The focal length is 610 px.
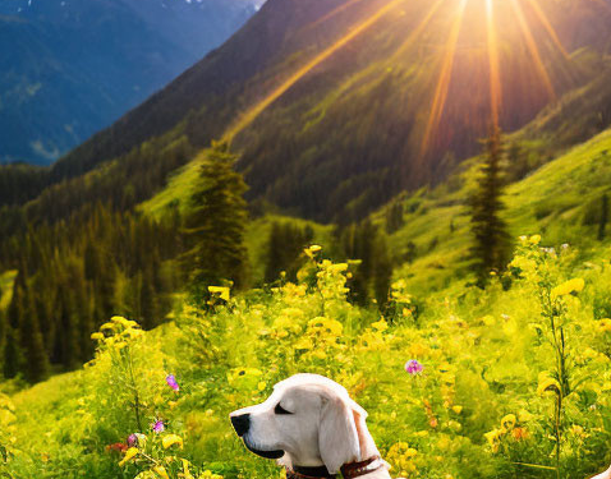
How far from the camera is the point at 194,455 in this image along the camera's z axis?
5757 millimetres

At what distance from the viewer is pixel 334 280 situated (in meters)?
8.27

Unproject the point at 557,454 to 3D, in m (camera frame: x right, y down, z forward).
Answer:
(1.71, 1.47, 4.15)

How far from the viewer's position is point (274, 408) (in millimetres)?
3416

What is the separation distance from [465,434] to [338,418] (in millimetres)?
2872

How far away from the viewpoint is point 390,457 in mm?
4810

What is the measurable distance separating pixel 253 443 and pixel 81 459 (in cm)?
321

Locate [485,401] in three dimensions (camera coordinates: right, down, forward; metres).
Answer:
(1.74, 1.59, 5.93)

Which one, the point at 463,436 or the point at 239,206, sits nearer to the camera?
the point at 463,436

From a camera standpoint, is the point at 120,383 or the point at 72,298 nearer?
the point at 120,383

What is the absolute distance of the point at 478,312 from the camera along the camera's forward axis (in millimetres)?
12271

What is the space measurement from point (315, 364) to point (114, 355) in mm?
2102

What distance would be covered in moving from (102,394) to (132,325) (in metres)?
1.08

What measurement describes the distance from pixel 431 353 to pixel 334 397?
3.49 meters

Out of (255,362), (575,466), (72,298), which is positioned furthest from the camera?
(72,298)

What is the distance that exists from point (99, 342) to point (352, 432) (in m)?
4.57

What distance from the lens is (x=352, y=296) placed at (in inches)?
1033

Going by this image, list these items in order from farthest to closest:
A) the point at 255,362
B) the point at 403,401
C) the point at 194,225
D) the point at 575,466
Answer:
1. the point at 194,225
2. the point at 255,362
3. the point at 403,401
4. the point at 575,466

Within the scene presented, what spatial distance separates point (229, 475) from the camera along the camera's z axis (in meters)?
5.46

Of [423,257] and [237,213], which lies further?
[423,257]

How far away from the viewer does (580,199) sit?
53598mm

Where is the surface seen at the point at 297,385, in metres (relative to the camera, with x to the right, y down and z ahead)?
(-0.05, 0.83, 3.37)

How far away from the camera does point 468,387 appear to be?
6107 mm
